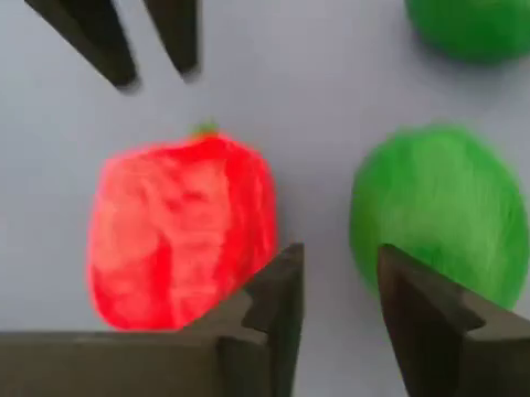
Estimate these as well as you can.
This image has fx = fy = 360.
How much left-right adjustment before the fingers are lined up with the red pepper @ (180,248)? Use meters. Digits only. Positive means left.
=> 0.053
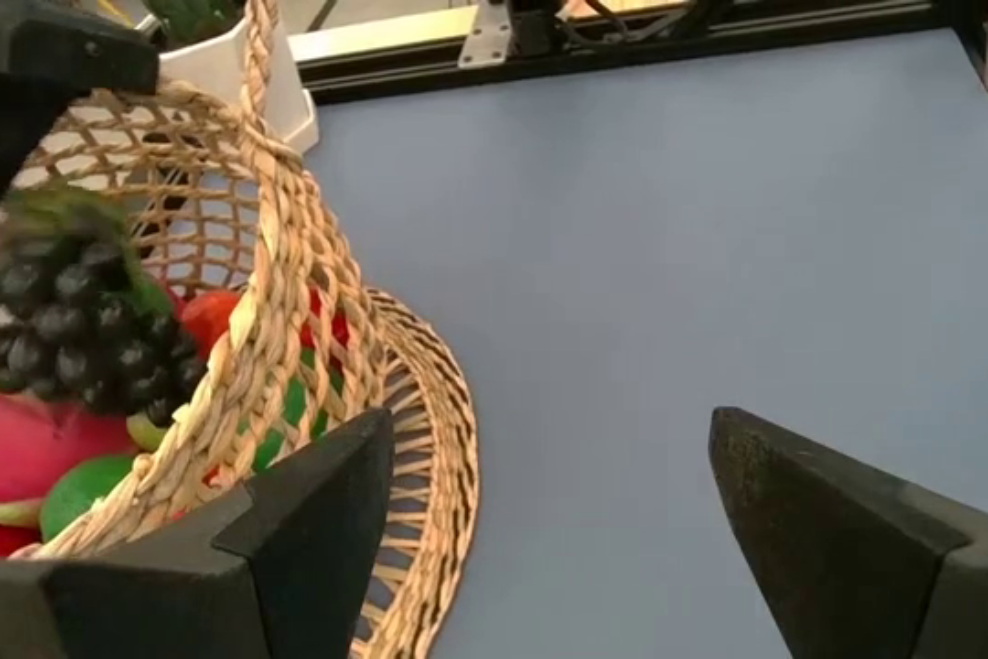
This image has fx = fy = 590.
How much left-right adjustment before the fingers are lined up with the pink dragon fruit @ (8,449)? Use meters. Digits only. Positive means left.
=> 0.259
